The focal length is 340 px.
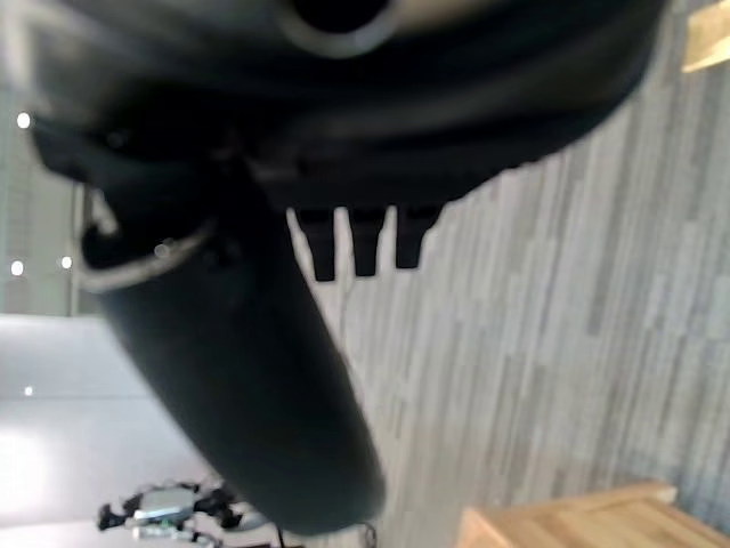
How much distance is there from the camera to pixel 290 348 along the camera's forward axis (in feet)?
0.246

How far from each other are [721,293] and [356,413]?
32.61 inches

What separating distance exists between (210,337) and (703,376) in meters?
0.884

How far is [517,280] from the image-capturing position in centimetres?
105.8

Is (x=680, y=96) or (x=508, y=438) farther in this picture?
(x=508, y=438)

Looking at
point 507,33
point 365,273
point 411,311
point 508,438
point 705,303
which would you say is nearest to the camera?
point 507,33

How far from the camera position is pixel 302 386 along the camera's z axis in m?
0.078

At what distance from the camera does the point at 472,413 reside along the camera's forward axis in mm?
1231

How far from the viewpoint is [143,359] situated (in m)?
0.066

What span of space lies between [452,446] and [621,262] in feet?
2.978

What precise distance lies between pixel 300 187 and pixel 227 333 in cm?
3.4

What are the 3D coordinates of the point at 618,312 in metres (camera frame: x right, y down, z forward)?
(0.578, 0.059, 0.778)

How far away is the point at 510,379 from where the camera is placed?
1.066 metres

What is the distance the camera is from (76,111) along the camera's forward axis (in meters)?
0.052

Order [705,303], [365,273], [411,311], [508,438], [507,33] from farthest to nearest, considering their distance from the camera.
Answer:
[411,311] → [508,438] → [705,303] → [365,273] → [507,33]

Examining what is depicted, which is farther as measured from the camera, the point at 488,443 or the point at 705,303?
the point at 488,443

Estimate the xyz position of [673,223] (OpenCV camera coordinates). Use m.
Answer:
(0.623, -0.127, 0.687)

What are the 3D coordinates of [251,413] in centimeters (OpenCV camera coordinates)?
(-2.4, 2.8, 7.5)

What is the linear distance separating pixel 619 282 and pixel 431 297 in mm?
799

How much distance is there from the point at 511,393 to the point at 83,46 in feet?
3.881

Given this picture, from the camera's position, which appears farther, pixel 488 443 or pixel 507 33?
pixel 488 443

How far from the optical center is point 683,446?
65.2 centimetres

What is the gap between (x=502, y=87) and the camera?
0.054 meters
